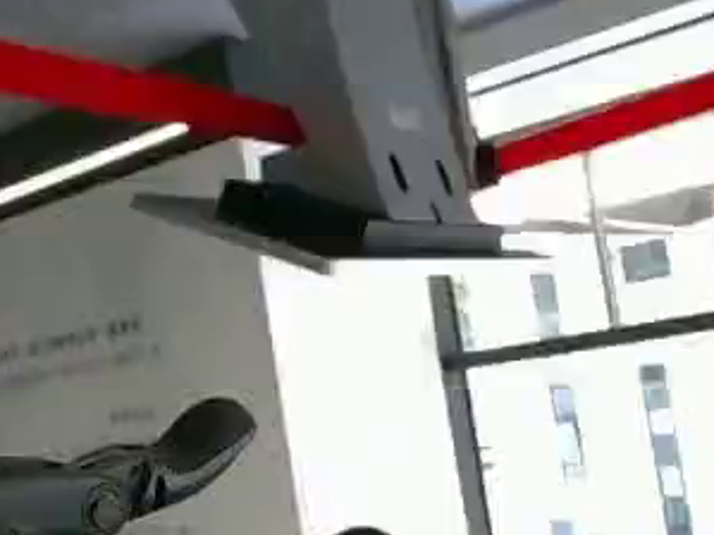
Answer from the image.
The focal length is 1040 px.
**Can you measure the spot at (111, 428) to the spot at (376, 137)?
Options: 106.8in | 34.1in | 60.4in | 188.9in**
106.8in

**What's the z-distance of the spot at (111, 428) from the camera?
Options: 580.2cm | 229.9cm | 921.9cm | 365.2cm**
365.2cm

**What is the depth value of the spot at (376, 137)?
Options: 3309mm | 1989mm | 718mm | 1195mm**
1195mm

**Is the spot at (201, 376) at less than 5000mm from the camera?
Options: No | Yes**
Yes

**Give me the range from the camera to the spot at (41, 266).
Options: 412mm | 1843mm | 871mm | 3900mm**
3900mm

